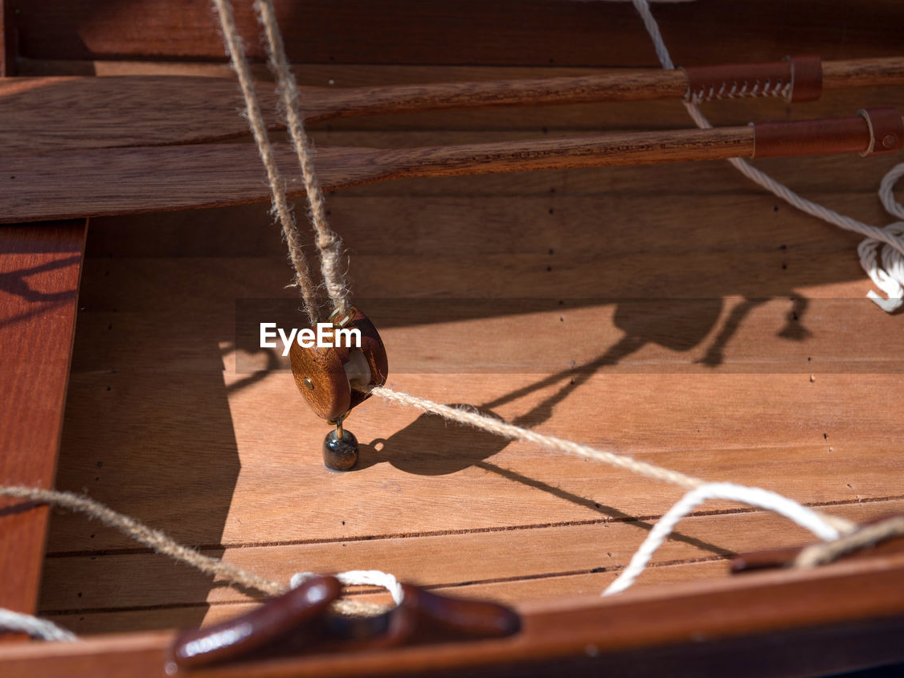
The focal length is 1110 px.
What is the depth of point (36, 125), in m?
1.188
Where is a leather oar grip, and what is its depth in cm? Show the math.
Location: (757, 80)
Endpoints: (687, 84), (820, 76)
Apparent size = sqrt((820 - 687)**2 + (84 - 76)**2) = 133 px
Real size ~ 15.3 cm
Distance = focal length * real size / apparent size = 1110 * 15.3 / 133 = 127.7 cm
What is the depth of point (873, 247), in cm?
135.7
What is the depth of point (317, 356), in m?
1.010
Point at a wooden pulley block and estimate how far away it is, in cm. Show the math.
Location: (341, 367)
Endpoints: (311, 406), (372, 325)
Apparent size = sqrt((372 - 311)**2 + (406 - 325)**2) = 101 px
Real size ~ 9.4 cm
Distance = focal length * real size / apparent size = 1110 * 9.4 / 101 = 103.3 cm
